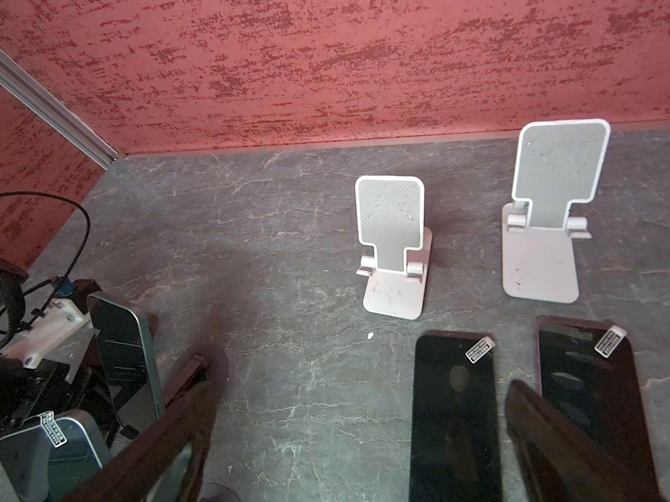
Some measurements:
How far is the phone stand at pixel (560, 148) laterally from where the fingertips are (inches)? right: 7.1
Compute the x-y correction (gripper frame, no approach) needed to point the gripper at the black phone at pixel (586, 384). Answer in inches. right: 7.7 / down: 5.2
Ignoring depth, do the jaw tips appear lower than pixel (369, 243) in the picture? yes
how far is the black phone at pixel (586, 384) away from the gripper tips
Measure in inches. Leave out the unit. 10.1
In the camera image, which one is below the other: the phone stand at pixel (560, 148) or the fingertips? the fingertips
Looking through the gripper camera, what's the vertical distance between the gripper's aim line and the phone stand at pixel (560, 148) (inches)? up: 1.3
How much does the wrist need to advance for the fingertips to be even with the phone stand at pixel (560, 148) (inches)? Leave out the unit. 7.7
